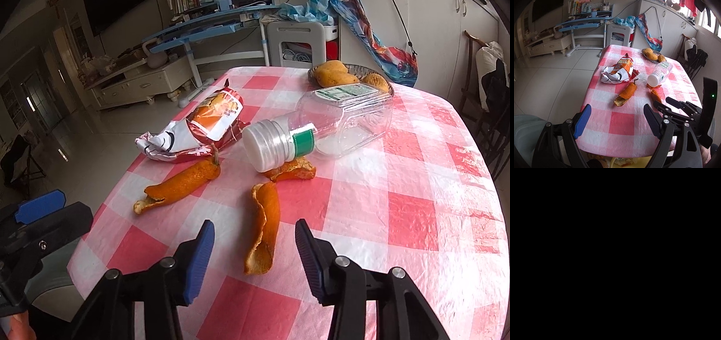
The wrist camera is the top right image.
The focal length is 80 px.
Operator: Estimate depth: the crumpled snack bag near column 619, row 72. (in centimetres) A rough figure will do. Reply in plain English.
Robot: The estimated depth of the crumpled snack bag near column 619, row 72 from the camera is 22 cm.
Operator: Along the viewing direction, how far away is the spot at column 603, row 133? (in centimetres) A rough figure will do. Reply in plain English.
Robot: Along the camera's viewing axis, the spot at column 603, row 133 is 14 cm out.
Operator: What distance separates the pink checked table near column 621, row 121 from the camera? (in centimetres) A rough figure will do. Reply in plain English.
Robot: Seen from the camera, the pink checked table near column 621, row 121 lies at a depth of 17 cm.
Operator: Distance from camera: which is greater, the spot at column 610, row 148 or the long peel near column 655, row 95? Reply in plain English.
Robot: Between the spot at column 610, row 148 and the long peel near column 655, row 95, the one lying at greater depth is the long peel near column 655, row 95.
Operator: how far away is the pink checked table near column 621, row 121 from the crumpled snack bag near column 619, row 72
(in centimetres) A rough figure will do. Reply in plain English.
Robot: The distance of the crumpled snack bag near column 619, row 72 from the pink checked table near column 621, row 121 is about 13 cm.
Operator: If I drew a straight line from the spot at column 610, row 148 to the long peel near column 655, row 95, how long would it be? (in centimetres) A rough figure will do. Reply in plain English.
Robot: The Euclidean distance from the spot at column 610, row 148 to the long peel near column 655, row 95 measures 18 cm.
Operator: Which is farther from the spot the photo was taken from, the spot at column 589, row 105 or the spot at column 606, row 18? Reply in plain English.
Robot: Between the spot at column 589, row 105 and the spot at column 606, row 18, the greater distance from the camera belongs to the spot at column 606, row 18.
